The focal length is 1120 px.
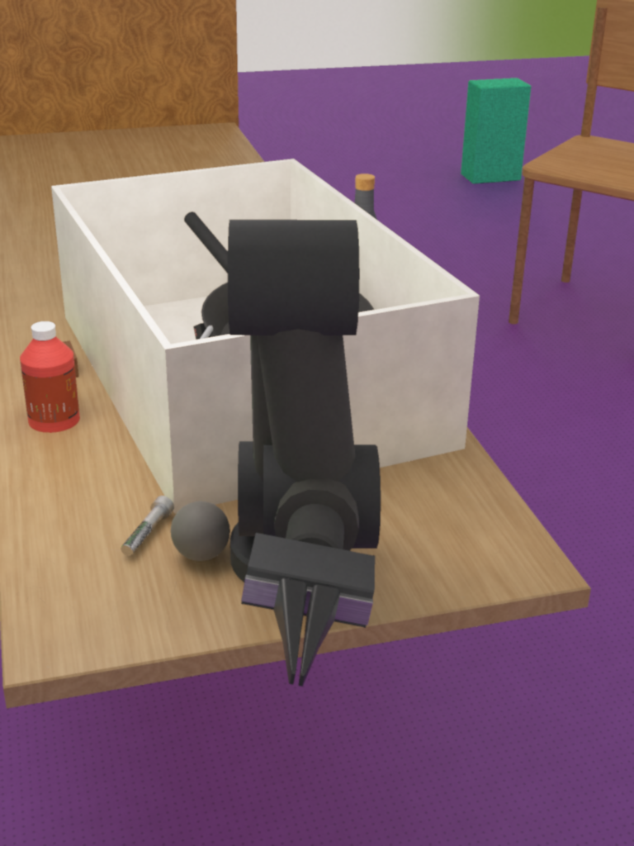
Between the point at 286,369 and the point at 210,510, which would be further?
the point at 210,510

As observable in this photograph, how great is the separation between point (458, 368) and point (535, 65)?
5205mm

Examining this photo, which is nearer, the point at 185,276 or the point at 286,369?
the point at 286,369

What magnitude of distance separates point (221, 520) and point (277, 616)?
0.350 m

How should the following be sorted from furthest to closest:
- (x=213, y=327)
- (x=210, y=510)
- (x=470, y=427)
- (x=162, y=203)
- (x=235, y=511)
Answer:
(x=470, y=427) → (x=162, y=203) → (x=213, y=327) → (x=235, y=511) → (x=210, y=510)

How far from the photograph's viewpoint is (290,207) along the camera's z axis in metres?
1.877

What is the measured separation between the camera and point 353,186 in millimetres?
4306

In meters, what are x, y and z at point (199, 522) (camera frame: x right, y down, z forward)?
(-0.129, 0.109, 1.226)

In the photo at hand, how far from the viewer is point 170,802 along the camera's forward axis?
5.646ft

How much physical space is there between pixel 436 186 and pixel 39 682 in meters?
3.508

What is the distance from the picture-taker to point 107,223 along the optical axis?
1762mm

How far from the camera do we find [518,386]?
2915mm

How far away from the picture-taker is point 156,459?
1.382 m

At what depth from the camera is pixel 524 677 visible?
1.972 m

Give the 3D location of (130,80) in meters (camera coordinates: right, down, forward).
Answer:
(-0.456, -0.834, 2.727)

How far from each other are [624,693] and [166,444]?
1.046 metres

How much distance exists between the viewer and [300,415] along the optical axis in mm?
1020
